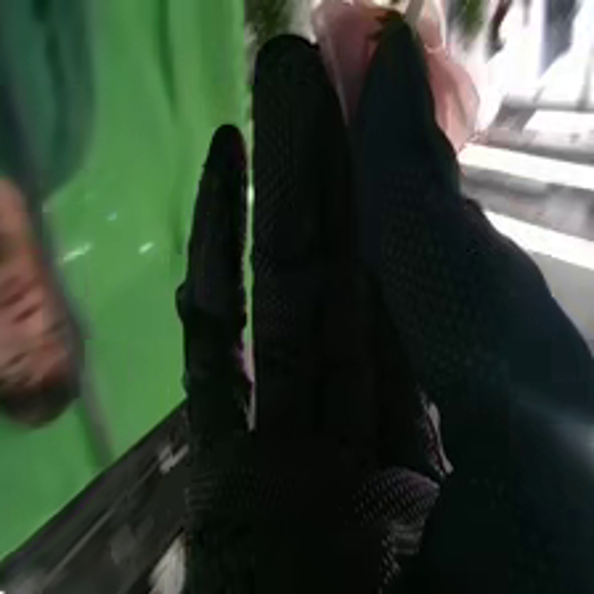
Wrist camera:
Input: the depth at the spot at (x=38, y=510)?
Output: Around 0.92 m.
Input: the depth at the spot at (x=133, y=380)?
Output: Around 1.23 m.
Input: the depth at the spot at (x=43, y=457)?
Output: Around 0.92 m.
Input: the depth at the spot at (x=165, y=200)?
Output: Around 1.27 m.
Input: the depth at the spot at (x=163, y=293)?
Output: Around 1.31 m.
